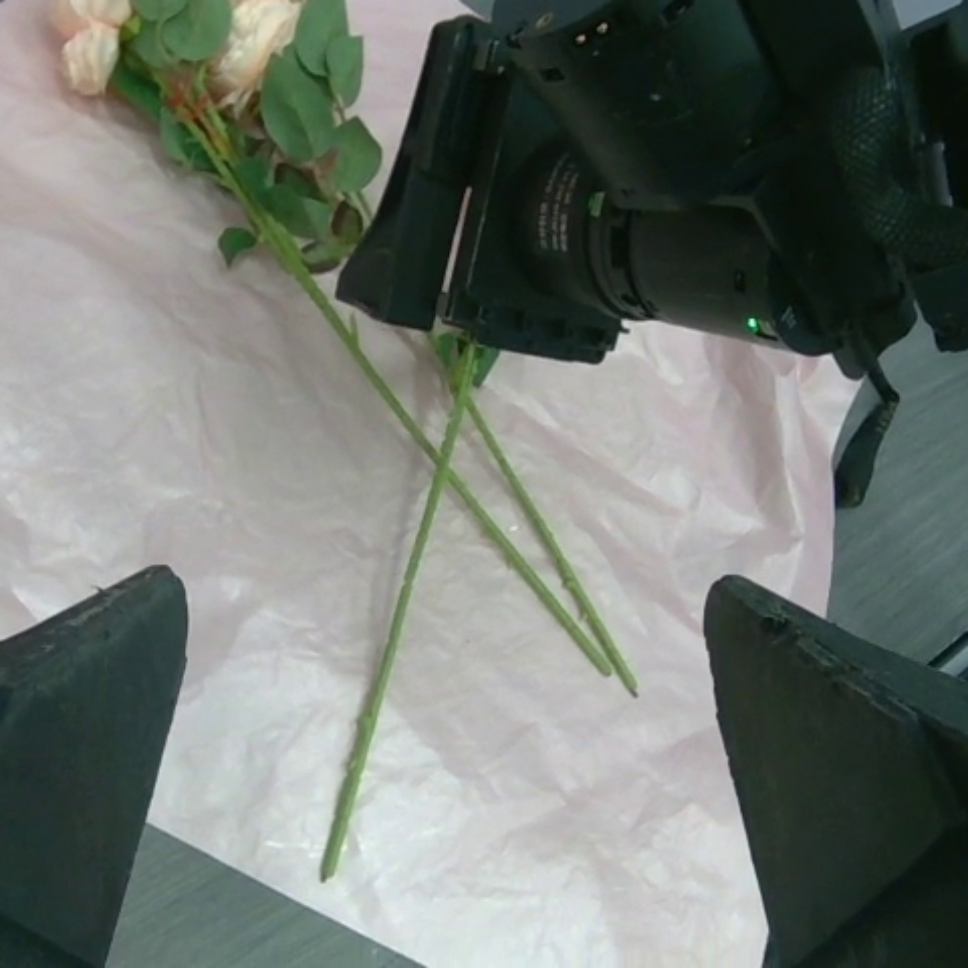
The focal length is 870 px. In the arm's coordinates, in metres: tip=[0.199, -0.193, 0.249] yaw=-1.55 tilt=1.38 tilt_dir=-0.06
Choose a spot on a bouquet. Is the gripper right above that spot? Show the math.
Bouquet: at (234, 71)
Going straight down, the gripper lands at: (210, 789)
Offset right in the image ≈ -0.042 m, ignoring height (the point only appears right of the landing spot because of the viewpoint)
Offset up in the image ≈ 0.330 m
Image right, in the arm's axes = (cos(yaw), sin(yaw)) = (cos(-1.55), sin(-1.55)) = (0.021, -1.000)
Image up, in the arm's axes = (-sin(yaw), cos(yaw)) = (1.000, 0.021)
Move = offset right × image right + offset up × image up = -0.042 × (0.021, -1.000) + 0.330 × (1.000, 0.021) = (0.329, 0.049) m
New position = tip + move = (0.199, -0.193) + (0.329, 0.049) = (0.528, -0.144) m
Length of the move = √(0.329² + 0.049²) = 0.333 m
Lined up (within 0.02 m)? 0.333 ≥ 0.02, so no
